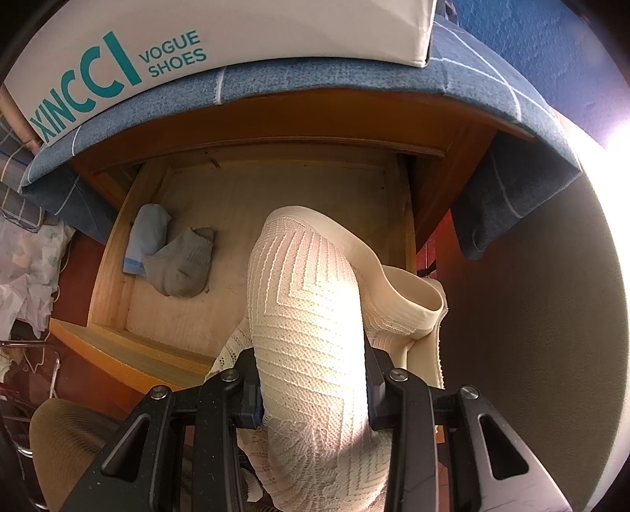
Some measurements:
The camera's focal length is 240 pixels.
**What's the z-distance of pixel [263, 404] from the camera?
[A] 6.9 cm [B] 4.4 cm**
A

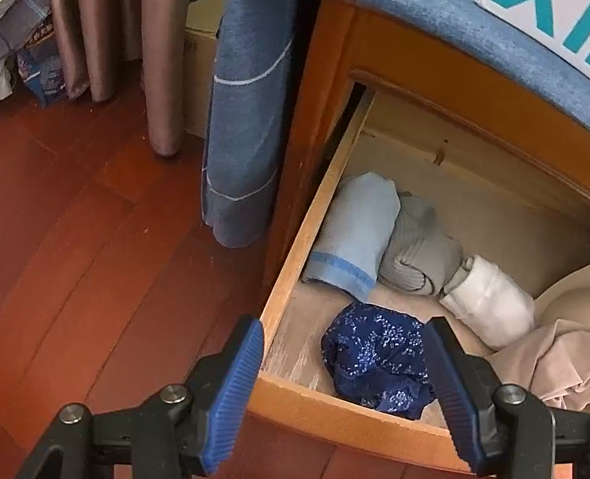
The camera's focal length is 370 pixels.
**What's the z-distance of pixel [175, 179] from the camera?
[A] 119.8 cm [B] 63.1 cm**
B

